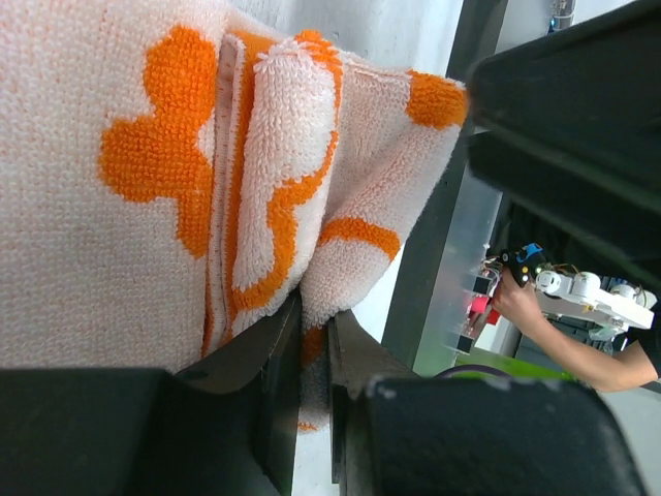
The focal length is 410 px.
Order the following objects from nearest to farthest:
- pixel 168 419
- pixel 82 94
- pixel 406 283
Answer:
pixel 168 419 < pixel 82 94 < pixel 406 283

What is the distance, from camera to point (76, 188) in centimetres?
7.5

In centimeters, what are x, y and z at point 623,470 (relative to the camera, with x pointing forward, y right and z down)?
(3.1, 2.3, 1.7)

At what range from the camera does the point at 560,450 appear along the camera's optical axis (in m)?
0.03

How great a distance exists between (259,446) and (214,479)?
1.2 cm

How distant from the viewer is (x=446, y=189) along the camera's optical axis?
1.184ft

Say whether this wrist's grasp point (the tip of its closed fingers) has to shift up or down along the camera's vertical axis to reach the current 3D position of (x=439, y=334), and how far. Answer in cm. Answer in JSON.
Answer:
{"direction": "down", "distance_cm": 9.3}

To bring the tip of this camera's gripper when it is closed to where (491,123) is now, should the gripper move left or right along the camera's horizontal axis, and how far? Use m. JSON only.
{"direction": "right", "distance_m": 0.042}

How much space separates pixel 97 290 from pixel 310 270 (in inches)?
2.26

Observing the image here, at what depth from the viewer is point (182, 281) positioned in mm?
102

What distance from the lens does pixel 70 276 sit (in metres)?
0.08

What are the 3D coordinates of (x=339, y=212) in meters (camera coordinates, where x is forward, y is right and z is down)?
(0.120, 0.003, -0.012)

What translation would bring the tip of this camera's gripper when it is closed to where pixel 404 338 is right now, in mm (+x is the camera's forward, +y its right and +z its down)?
(226, 75, 62)

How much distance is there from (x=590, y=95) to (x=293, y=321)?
8.6cm

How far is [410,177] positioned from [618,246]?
0.250ft

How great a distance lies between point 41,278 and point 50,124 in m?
0.03

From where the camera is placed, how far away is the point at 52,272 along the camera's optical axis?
7.5 centimetres

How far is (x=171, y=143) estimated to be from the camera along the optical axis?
8.7 cm

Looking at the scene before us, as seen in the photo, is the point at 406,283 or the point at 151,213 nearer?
the point at 151,213

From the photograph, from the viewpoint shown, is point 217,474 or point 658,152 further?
point 658,152

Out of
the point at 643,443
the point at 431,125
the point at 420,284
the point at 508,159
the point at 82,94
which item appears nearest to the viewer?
the point at 82,94

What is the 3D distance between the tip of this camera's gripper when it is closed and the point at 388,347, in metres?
0.20

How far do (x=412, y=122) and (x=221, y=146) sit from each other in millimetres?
52

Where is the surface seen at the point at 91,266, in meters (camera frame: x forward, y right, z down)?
(0.082, -0.048, 0.003)

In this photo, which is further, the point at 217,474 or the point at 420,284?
the point at 420,284

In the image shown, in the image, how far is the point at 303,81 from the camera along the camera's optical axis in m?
0.10

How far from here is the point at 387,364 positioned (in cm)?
8.2
